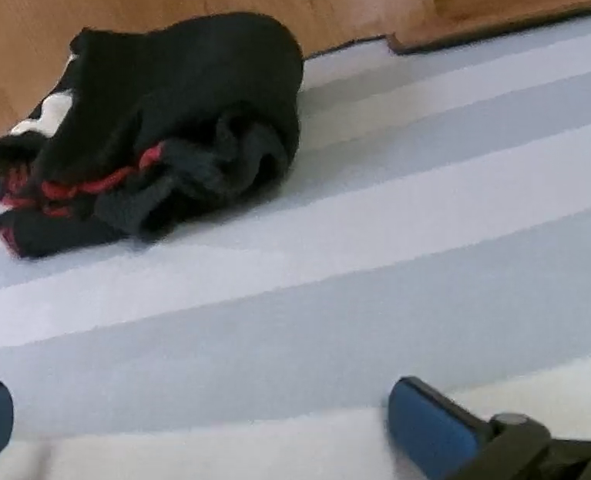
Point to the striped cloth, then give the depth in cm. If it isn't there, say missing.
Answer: (443, 256), 20.1 cm
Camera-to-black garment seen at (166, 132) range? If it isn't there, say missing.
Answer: About 27.9 cm
